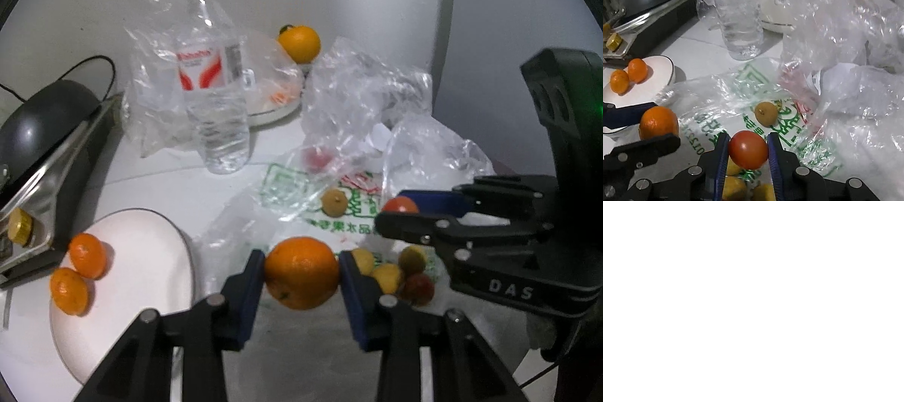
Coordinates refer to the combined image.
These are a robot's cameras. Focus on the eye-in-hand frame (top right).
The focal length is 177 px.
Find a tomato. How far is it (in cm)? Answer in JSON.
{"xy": [748, 149], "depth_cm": 10.6}
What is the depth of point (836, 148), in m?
0.151
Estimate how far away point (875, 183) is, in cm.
11.3
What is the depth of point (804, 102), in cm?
17.1
